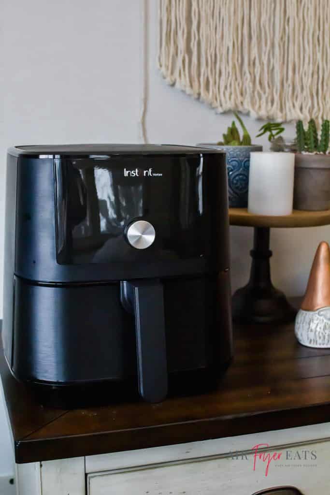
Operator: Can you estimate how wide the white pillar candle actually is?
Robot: 7.1 cm
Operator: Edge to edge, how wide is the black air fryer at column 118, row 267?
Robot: 29.4 cm
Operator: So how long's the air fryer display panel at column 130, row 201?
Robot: 20.6 cm
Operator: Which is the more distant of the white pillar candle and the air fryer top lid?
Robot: The white pillar candle
